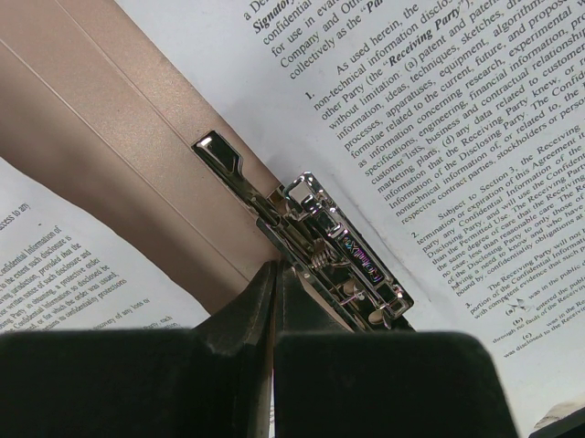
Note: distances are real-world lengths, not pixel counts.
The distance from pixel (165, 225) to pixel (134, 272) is 1.1 inches.
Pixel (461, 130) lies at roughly 5.0 inches from the camera.
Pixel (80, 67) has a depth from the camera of 4.4 inches.
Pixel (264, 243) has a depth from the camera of 5.7 inches.
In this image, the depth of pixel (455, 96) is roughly 4.8 inches.
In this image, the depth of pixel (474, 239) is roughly 5.9 inches.
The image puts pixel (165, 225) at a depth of 5.5 inches.
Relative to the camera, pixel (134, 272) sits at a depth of 5.9 inches.
